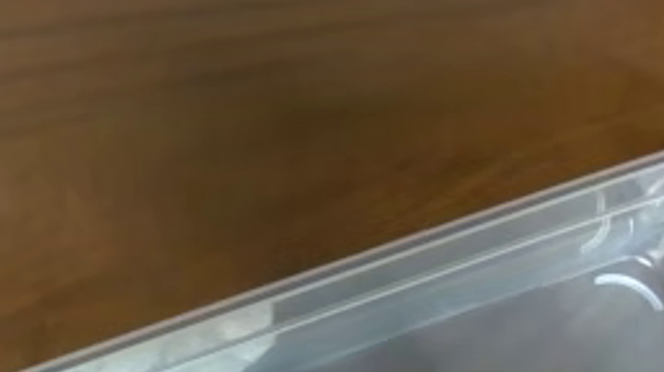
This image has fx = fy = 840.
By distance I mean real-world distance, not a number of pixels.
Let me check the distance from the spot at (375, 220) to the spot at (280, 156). 2.0 inches
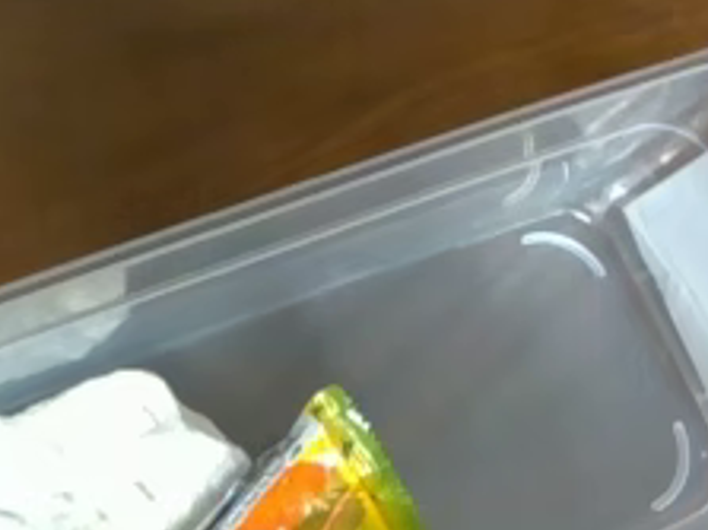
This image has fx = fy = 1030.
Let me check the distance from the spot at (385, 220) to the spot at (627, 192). 3.8 inches
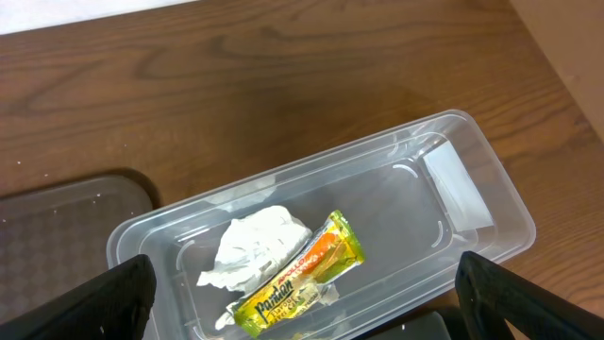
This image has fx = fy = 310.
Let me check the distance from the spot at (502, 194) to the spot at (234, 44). 13.4 inches
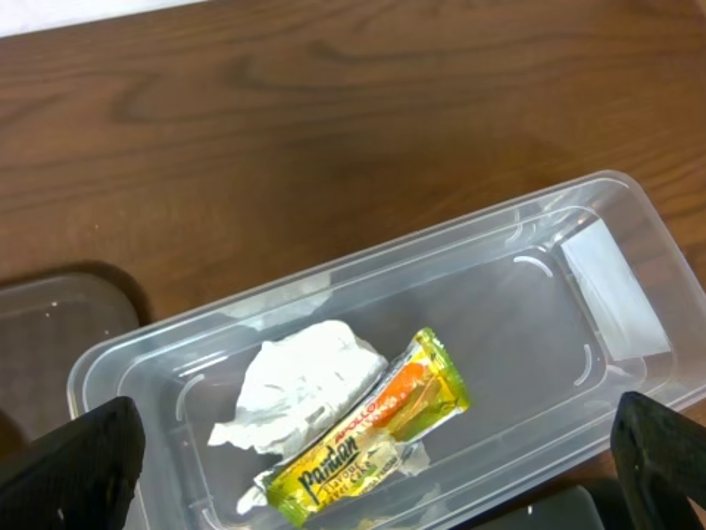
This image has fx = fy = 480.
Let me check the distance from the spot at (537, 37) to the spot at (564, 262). 8.5 inches
